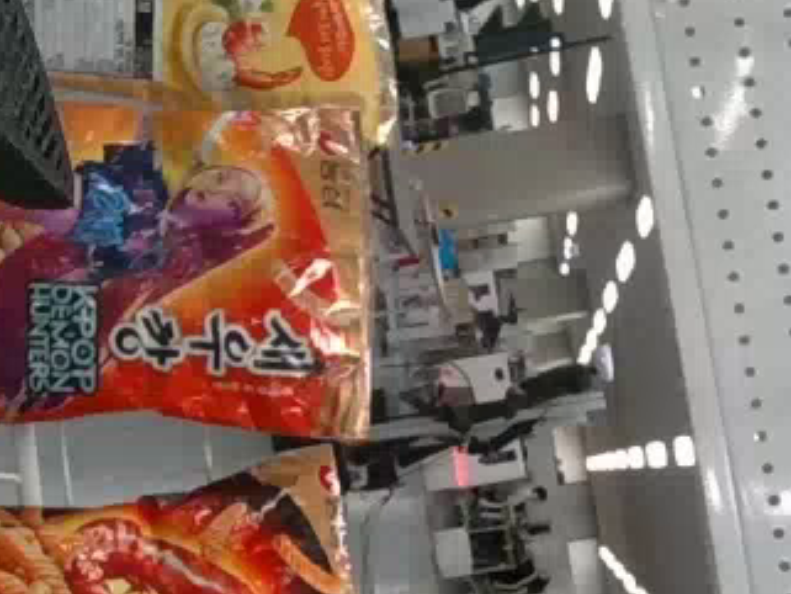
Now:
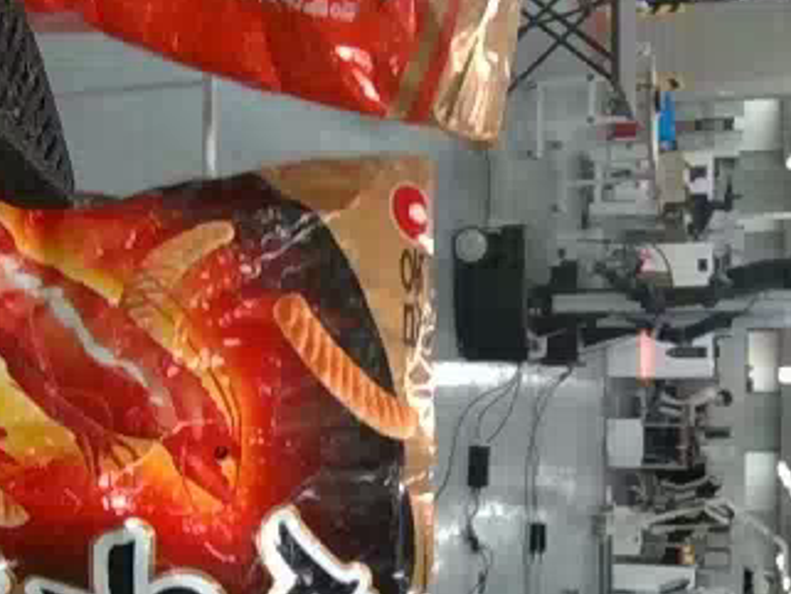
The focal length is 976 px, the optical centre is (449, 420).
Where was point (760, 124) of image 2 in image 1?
[531, 236]
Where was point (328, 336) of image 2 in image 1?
[299, 551]
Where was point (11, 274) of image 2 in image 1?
[143, 547]
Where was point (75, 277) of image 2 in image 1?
[175, 543]
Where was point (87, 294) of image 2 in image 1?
[183, 551]
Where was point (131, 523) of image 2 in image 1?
out of view
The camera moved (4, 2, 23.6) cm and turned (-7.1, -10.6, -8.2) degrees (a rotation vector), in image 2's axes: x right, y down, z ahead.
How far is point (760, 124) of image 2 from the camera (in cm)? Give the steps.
Match in image 1: (531, 236)
Lens distortion: small
With the camera's turn undone = (531, 236) rotated by (7.1, 10.6, 8.2) degrees = (760, 126)
Shift in y = 126 − 124 = 2 px, too small to triangulate
Estimated depth ≈ 608.4 cm
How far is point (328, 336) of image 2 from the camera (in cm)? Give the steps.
Match in image 1: (299, 551)
Lens distortion: small
With the camera's turn undone = (299, 551) rotated by (7.1, 10.6, 8.2) degrees = (473, 419)
Shift in x = 473 − 328 = 145 px
Pixels from centre = 473 − 449 = 24 px
Depth = (focal length × move right − pixels from centre × move ahead) / shift = (976 × 4 − 24 × 23.6) / 145 = (3904 − 566.4) / 145 = 3337.6 / 145 = 23.0 cm
